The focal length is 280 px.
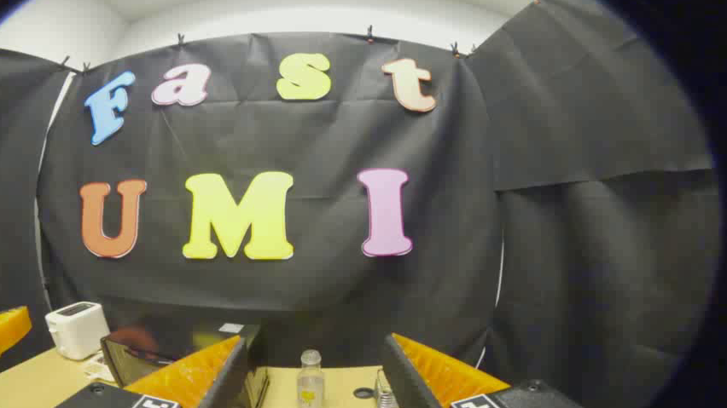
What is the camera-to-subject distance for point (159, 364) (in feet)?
1.053

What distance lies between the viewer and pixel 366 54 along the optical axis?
983 mm

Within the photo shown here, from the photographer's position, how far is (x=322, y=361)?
741 mm

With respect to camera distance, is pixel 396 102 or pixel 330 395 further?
pixel 396 102

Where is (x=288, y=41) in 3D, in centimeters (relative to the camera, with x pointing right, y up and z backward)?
(-26.0, 78.9, -92.1)

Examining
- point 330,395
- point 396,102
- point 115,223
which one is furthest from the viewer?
point 396,102

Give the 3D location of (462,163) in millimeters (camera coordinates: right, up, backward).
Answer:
(359, 169, -933)

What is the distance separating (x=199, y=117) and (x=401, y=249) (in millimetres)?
864

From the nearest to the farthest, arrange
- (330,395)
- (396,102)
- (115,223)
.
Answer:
(330,395) < (115,223) < (396,102)

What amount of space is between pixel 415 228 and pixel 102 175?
44.58 inches

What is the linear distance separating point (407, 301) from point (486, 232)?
0.388 m

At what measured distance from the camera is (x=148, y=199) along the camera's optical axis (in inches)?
26.80

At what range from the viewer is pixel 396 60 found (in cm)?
99.4

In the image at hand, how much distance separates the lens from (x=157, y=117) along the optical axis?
0.724 metres

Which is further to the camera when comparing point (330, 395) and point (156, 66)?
point (156, 66)

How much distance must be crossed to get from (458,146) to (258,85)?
762mm

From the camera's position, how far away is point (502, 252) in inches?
35.25

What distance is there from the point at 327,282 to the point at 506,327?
2.176 feet

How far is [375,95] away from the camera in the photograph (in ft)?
3.081

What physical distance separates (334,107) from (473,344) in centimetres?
109.6

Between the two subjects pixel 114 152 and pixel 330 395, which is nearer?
pixel 330 395

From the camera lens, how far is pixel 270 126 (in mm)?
845

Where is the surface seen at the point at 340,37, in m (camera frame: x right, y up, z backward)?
(-0.049, 0.823, -0.974)
